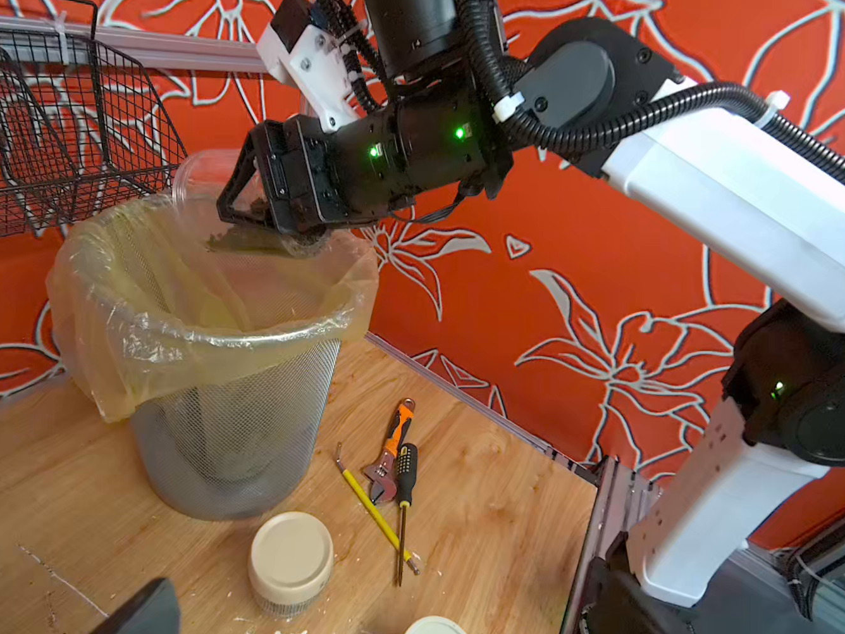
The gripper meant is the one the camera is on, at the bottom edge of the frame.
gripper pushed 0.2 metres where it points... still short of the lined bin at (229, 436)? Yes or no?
Yes
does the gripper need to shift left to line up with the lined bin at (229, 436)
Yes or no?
Yes
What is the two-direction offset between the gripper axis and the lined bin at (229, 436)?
0.151 metres to the left, 0.166 metres down
